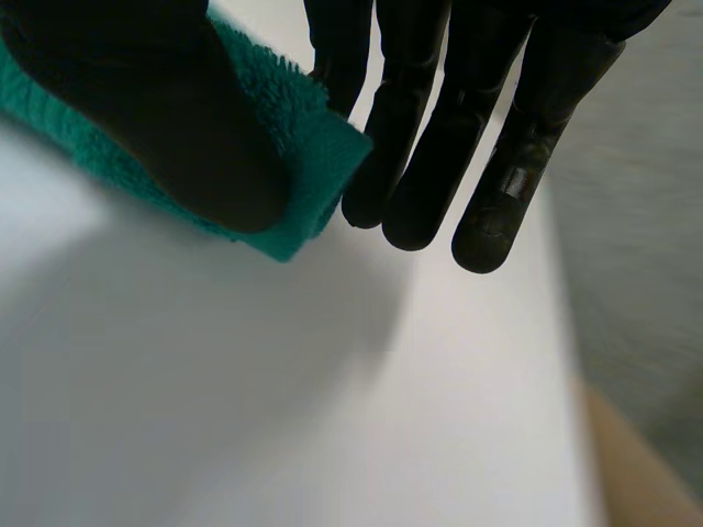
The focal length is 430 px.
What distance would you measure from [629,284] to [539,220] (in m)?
0.40

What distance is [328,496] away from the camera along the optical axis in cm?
13.1

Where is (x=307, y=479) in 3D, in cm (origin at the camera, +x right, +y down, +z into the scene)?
(-1.2, 6.6, 12.9)

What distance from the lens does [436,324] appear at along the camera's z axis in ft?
0.66

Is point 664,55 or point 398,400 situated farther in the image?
point 664,55

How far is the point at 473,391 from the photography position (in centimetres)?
19.7

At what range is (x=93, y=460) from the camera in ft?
0.33

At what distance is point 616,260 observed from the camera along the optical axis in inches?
25.28

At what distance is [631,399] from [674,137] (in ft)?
1.58

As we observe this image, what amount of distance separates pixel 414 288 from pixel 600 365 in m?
0.71

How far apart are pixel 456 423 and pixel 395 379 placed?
0.04m

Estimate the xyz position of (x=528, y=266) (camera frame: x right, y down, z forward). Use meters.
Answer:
(0.126, 0.004, 0.300)

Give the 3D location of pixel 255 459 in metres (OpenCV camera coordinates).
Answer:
(-0.026, 0.056, 0.122)

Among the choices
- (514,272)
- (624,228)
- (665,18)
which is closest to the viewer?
(514,272)

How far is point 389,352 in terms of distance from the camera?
0.17 m

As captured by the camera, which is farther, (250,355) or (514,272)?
(514,272)

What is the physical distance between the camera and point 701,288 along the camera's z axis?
622 millimetres

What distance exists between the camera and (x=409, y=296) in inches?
7.81

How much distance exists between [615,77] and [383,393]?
0.54 m

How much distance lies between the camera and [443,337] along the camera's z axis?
0.20 meters

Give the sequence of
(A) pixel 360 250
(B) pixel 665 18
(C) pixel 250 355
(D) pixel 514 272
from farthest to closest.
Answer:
(B) pixel 665 18
(D) pixel 514 272
(A) pixel 360 250
(C) pixel 250 355

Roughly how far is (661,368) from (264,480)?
2.682 feet
